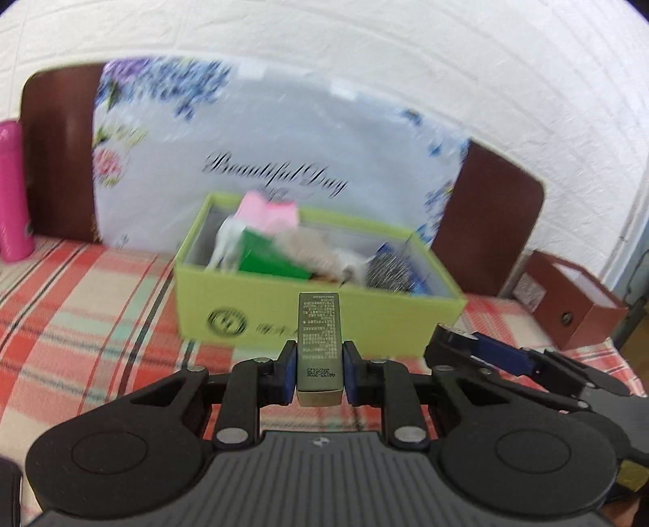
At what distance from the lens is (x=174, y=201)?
34.1cm

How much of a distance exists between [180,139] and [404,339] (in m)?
0.338

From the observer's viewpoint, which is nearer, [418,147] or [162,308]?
[162,308]

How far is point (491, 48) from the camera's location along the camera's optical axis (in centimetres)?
28.9

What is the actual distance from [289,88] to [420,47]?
0.183m

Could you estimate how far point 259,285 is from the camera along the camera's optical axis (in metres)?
0.237

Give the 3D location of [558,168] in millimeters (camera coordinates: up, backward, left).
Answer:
(200, -411, -451)

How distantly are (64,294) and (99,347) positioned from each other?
10.0 centimetres

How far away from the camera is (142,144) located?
29.0cm

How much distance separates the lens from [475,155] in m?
0.365

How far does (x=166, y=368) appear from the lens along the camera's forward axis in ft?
0.771

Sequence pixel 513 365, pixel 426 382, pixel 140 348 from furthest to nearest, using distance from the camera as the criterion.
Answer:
pixel 140 348 > pixel 513 365 > pixel 426 382

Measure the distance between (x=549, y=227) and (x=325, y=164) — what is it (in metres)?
0.486

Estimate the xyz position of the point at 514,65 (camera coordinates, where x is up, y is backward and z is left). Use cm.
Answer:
(31.8, -30.3, -29.5)

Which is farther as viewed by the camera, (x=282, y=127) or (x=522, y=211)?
(x=522, y=211)

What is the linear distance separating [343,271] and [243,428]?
0.232 meters

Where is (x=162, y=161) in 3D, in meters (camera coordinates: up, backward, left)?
(0.136, -0.309, 0.189)

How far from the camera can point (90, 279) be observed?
287 millimetres

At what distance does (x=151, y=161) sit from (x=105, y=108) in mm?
100

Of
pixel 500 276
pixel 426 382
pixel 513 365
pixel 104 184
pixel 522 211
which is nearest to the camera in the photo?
pixel 426 382

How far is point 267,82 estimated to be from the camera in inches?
11.16

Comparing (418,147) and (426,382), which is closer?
(426,382)

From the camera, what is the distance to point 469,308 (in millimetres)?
444
